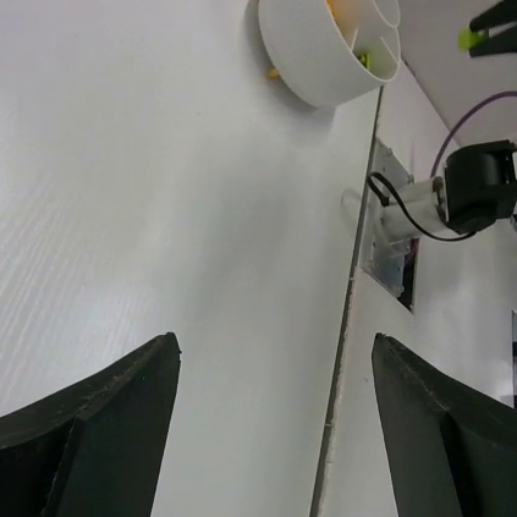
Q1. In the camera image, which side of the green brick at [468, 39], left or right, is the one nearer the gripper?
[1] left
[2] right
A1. [1]

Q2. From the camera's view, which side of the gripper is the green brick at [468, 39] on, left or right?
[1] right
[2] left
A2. [1]

